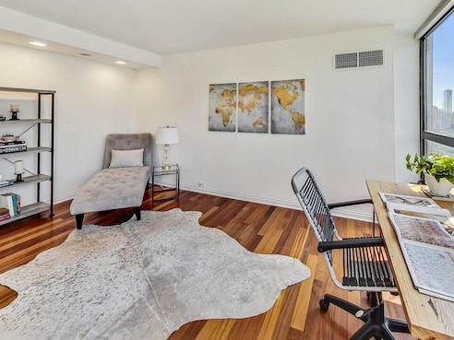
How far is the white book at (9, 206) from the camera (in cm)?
308.4
